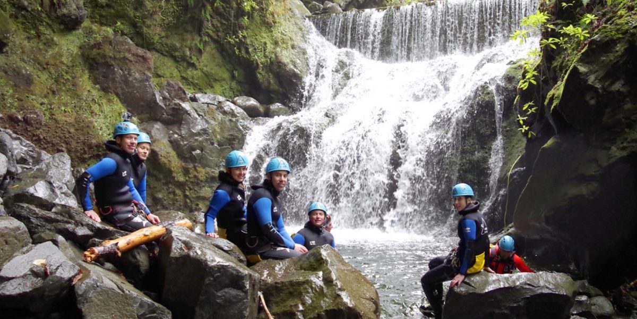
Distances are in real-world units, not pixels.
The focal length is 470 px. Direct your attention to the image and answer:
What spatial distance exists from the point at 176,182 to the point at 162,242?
26.9 ft

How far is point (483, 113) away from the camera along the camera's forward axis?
41.2 ft

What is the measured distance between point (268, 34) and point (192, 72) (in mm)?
3347

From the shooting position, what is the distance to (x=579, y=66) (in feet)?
21.0

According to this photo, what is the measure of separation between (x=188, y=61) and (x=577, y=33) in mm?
11908

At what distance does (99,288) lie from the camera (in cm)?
362

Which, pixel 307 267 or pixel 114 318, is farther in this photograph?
pixel 307 267

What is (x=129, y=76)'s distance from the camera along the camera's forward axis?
40.8ft

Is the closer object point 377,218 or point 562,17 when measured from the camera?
point 562,17

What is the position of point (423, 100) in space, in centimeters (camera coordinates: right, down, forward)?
(357, -199, 1585)

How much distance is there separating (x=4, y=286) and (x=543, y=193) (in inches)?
273

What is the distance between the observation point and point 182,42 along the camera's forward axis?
50.1 feet

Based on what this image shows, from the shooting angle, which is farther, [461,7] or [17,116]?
[461,7]

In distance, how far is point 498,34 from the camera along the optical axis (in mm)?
17453

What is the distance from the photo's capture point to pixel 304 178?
14008 millimetres

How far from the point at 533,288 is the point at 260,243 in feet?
9.81

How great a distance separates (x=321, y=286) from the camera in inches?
179

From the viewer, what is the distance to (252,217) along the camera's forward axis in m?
5.18

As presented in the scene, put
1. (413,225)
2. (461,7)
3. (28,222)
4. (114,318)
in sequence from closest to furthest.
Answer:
1. (114,318)
2. (28,222)
3. (413,225)
4. (461,7)

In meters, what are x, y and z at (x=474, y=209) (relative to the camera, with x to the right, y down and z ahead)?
(1.77, 0.56, 5.30)

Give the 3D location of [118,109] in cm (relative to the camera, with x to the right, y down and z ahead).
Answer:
(-516, -128, 1209)

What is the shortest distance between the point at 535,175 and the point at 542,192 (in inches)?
11.7

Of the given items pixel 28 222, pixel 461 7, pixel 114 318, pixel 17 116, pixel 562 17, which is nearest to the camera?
pixel 114 318
